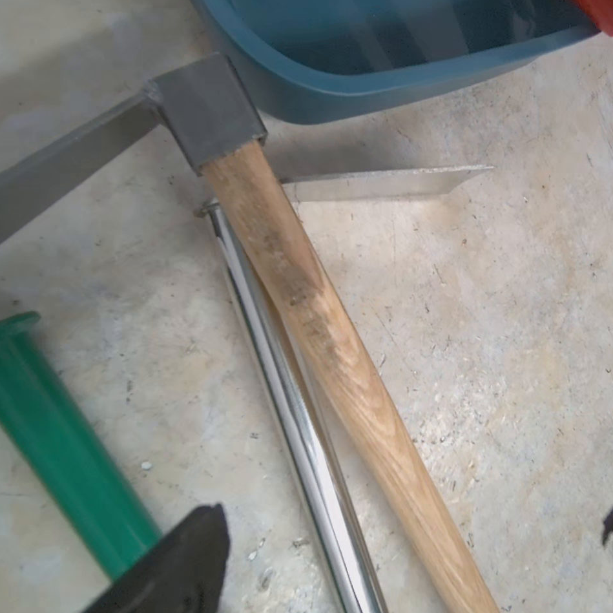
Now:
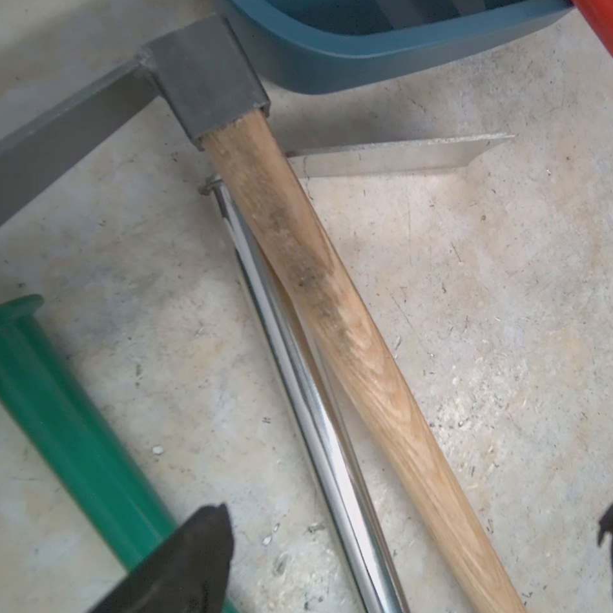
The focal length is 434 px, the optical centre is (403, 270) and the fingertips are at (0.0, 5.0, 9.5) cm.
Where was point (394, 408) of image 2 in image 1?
[379, 423]
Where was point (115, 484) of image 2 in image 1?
[106, 498]
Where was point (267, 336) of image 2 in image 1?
[257, 353]
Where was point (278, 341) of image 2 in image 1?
[268, 358]
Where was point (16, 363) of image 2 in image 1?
[11, 379]
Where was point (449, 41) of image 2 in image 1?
[435, 81]
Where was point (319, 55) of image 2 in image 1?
[314, 92]
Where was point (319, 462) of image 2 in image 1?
[305, 476]
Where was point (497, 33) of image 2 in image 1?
[480, 74]
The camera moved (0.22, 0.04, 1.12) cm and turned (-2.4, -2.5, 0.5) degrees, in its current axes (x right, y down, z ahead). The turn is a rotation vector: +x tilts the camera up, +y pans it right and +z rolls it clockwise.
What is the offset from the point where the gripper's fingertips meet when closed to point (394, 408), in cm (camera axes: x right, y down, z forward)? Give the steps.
Same point in image 1: (379, 423)
Lens distortion: small
Corrected for the turn = (379, 423) rotated by (2.4, 2.5, -0.5) degrees = (399, 403)
Parallax in x = 399 - 394 = 5 px, too small to triangulate
Depth ≈ 18.7 cm
Right of the camera ≈ -0.4 cm
Down from the camera ≈ 5.6 cm
Offset = (right, down, depth) - fingertips = (-0.4, 5.6, 18.7) - (0.0, 5.0, 9.5) = (-0.4, 0.6, 9.2) cm
Between the fingers? no
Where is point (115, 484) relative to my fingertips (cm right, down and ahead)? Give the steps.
Same point in image 1: (106, 498)
Lens distortion: small
Corrected for the turn = (106, 498) rotated by (2.4, 2.5, -0.5) degrees = (140, 472)
Parallax in x = 140 - 115 = 25 px
Pixels from centre = 140 - 403 = -263 px
Depth = (focal length * move right - pixels from centre * move ahead) / parallax = (434 * 0.22 - (-263) * 1.12) / 25 = (95.48 - (-294.56)) / 25 = 390.04 / 25 = 15.6 cm
Right of the camera ≈ -10.4 cm
Down from the camera ≈ 7.2 cm
Offset = (right, down, depth) - fingertips = (-10.4, 7.2, 15.6) - (0.0, 5.0, 9.5) = (-10.4, 2.2, 6.1) cm
Between the fingers? no
